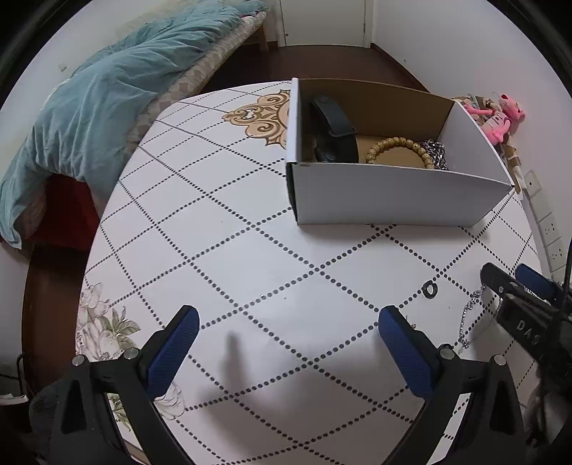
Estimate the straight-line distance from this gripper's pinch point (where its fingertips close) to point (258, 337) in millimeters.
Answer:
41

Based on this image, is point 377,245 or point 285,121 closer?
point 377,245

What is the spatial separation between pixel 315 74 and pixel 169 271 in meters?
1.532

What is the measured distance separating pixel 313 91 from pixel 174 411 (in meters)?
0.307

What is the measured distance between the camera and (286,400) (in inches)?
4.89

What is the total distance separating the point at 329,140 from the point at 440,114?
0.471ft

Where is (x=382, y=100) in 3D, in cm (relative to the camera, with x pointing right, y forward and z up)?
(9.5, 17.1, 14.3)

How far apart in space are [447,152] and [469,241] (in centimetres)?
10.6

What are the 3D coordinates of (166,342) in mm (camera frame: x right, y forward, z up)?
(-51, 76, -42)

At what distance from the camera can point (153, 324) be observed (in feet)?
0.503

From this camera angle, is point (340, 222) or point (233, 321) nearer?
point (233, 321)

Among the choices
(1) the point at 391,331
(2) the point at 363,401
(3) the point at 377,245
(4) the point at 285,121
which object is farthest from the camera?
(4) the point at 285,121

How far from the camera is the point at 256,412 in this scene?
121 mm

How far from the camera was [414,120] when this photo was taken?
183 millimetres

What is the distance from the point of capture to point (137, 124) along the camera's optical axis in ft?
0.953

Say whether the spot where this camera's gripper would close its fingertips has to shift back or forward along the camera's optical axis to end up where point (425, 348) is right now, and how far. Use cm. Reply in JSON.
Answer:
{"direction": "back", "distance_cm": 6.2}

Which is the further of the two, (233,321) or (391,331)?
(233,321)

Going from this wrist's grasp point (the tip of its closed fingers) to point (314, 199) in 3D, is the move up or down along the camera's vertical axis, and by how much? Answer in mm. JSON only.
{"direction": "up", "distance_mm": 64}

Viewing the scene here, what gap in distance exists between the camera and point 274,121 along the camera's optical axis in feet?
0.794

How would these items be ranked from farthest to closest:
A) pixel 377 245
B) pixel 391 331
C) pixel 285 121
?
pixel 285 121
pixel 377 245
pixel 391 331

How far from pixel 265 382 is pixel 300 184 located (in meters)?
0.135

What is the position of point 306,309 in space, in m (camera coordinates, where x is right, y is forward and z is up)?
(0.014, 0.151, -0.047)

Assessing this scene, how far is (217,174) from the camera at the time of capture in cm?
21.2

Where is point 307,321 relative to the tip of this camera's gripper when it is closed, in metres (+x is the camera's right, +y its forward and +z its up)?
(0.015, 0.017, -0.020)

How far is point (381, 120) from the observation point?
193 mm

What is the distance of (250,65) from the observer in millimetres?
1331
